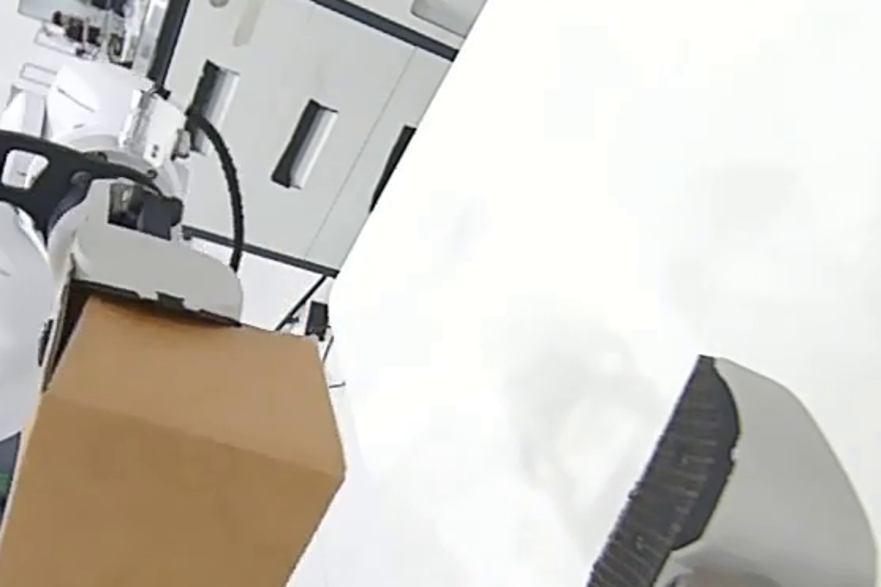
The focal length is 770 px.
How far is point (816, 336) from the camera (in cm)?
30.9
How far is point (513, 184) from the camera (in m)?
0.538
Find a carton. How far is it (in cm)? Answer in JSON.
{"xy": [166, 486], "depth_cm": 20.0}
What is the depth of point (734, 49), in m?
0.380
